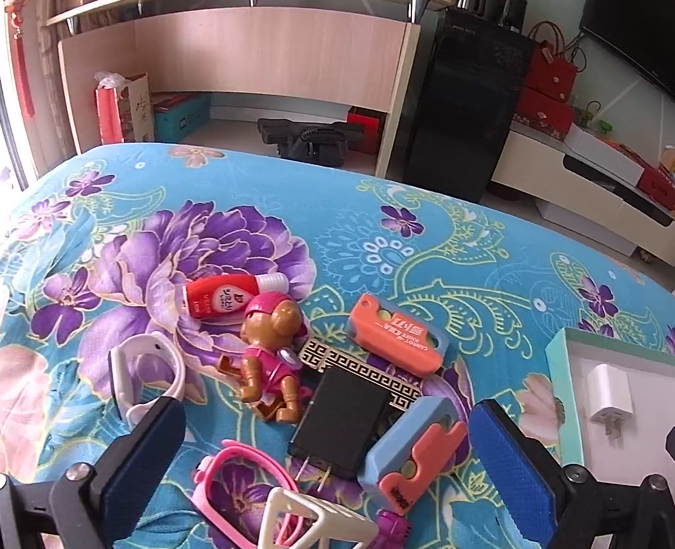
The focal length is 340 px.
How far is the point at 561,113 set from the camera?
3.583ft

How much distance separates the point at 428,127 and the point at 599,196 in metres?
0.81

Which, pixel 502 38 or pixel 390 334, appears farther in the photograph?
pixel 502 38

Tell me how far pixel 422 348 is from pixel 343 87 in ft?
4.22

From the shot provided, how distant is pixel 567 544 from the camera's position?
0.125 feet

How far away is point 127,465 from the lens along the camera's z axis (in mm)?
64

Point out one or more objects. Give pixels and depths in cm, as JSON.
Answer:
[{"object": "white charger", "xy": [607, 394], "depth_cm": 19.0}, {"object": "black charger", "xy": [341, 422], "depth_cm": 16.4}, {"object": "cream clip", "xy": [310, 533], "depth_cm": 10.1}, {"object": "blue-and-orange case", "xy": [410, 455], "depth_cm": 15.7}, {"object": "red tube", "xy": [224, 294], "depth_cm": 22.3}, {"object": "tray", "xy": [560, 386], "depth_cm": 20.9}]

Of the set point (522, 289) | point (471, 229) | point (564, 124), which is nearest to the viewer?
point (522, 289)

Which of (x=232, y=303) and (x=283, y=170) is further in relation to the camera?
(x=283, y=170)

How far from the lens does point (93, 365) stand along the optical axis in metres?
0.18

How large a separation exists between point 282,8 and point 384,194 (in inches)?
46.16

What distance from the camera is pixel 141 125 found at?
44.07 inches

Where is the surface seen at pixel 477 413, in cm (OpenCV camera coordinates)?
(4.9, 4.7, 10.3)

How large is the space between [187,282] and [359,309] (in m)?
0.13

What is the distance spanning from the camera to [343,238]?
301 millimetres

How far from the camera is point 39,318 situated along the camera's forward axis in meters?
0.19

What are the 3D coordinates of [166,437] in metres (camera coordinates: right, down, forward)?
(-0.052, 0.049, 0.086)

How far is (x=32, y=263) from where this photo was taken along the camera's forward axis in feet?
0.73
